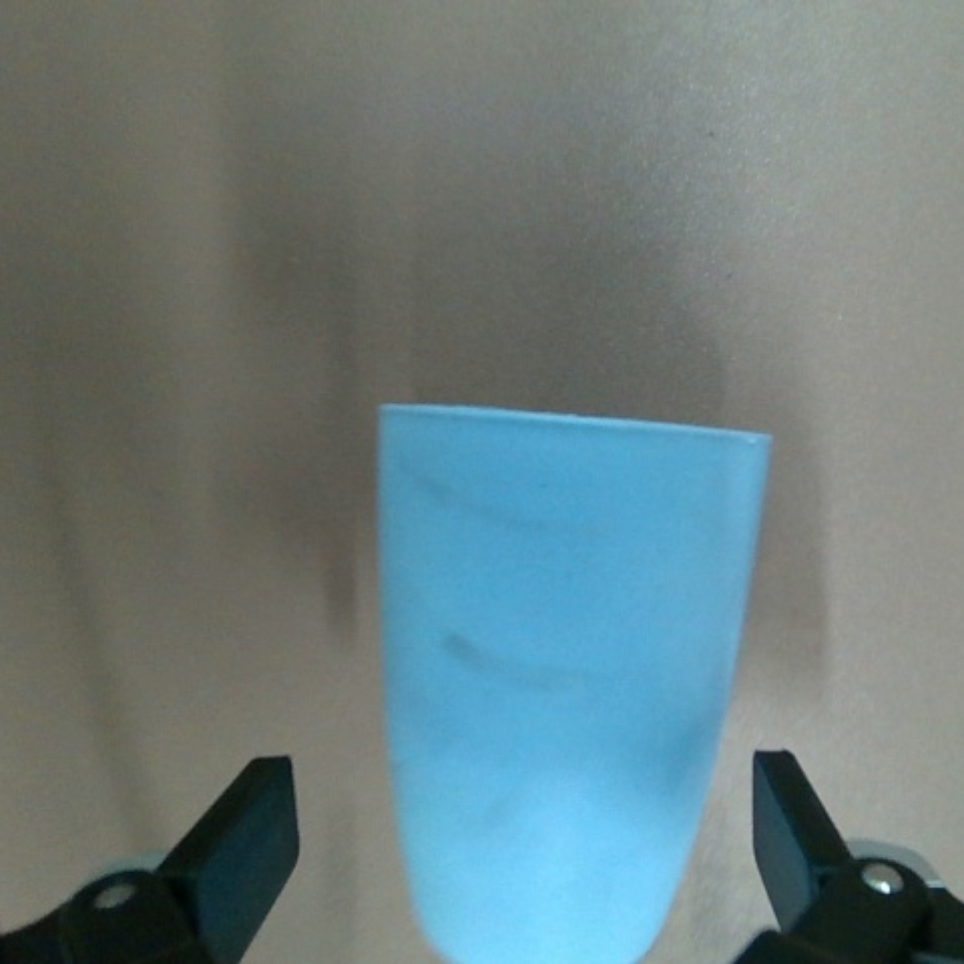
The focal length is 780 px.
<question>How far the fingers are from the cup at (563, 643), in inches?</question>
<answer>1.4</answer>
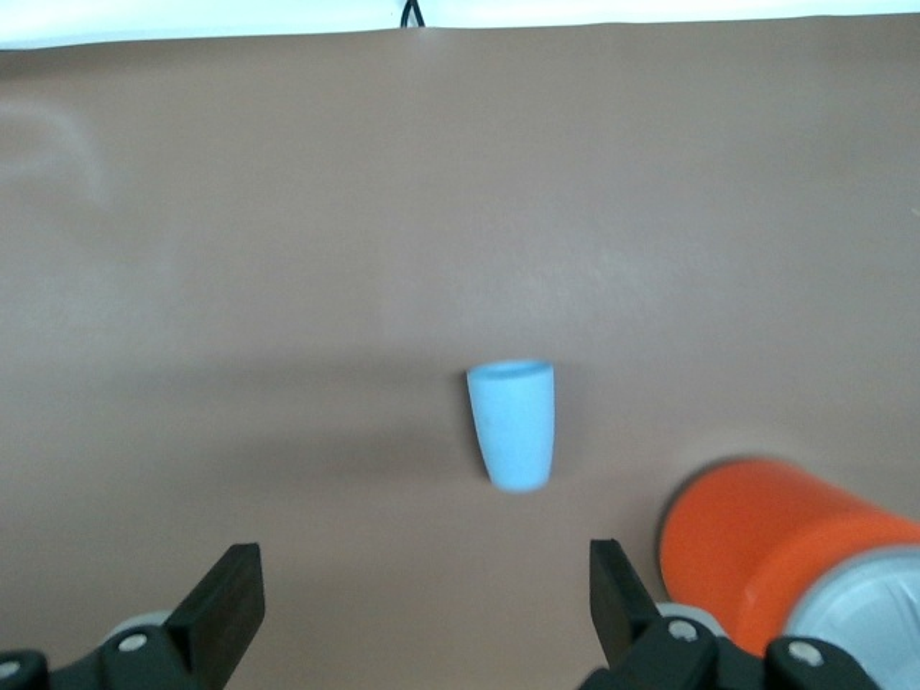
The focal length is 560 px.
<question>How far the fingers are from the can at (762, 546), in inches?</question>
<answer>13.0</answer>
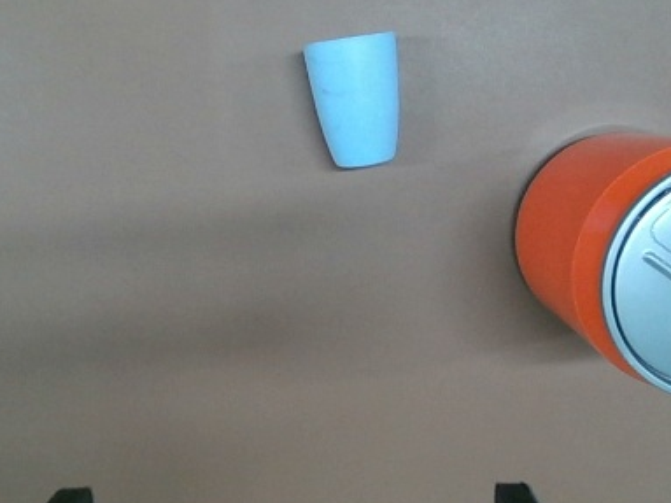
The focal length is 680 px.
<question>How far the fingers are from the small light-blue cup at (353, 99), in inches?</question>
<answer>16.9</answer>
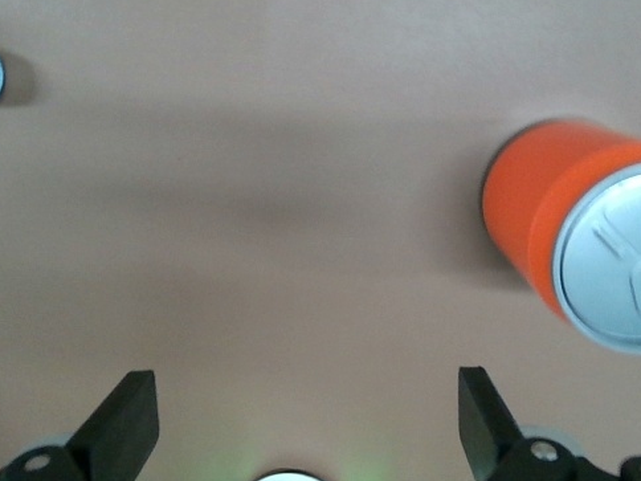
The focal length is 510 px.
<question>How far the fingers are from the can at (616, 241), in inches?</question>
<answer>13.3</answer>
